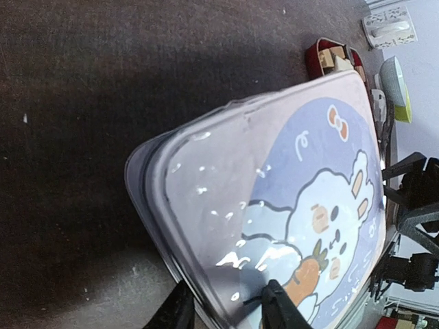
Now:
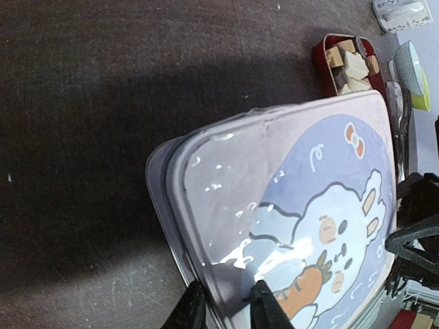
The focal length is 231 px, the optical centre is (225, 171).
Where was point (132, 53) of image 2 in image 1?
[163, 25]
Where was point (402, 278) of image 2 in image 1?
[385, 281]
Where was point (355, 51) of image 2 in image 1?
[345, 58]
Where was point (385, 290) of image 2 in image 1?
[369, 292]
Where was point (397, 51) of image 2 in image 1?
[383, 65]
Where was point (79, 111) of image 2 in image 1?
[111, 65]
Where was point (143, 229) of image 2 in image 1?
hidden
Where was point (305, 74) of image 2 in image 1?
[304, 72]
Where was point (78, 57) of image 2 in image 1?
[114, 18]
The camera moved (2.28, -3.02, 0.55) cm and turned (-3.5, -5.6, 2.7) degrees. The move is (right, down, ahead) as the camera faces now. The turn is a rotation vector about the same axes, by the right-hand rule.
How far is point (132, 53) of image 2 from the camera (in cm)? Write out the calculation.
Match in image 1: (163, 25)
Lens distortion: too large to triangulate
Estimated depth ≈ 11.8 cm
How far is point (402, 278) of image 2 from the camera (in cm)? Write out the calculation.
Match in image 1: (385, 281)
Lens distortion: too large to triangulate
Estimated depth ≈ 39.9 cm
